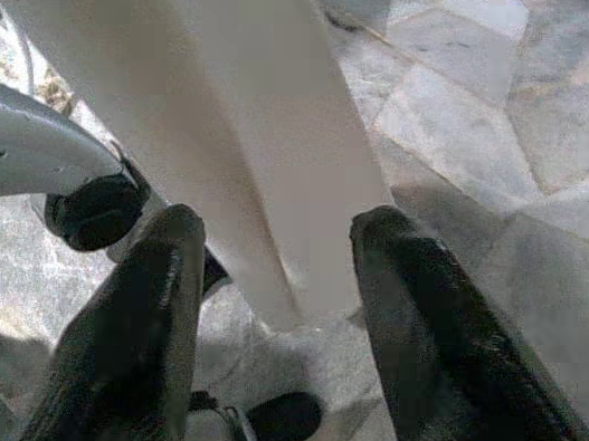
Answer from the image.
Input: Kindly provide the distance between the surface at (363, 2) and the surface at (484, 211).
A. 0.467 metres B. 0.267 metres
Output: A
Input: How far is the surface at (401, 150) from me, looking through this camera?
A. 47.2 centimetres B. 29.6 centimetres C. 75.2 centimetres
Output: C
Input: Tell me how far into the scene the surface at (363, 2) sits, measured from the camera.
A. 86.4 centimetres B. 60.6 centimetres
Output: A
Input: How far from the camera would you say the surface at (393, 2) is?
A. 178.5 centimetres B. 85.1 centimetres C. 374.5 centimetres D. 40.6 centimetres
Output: B
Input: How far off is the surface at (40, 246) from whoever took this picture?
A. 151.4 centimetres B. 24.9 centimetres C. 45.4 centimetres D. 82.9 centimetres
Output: D
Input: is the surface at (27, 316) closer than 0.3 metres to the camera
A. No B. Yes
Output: A
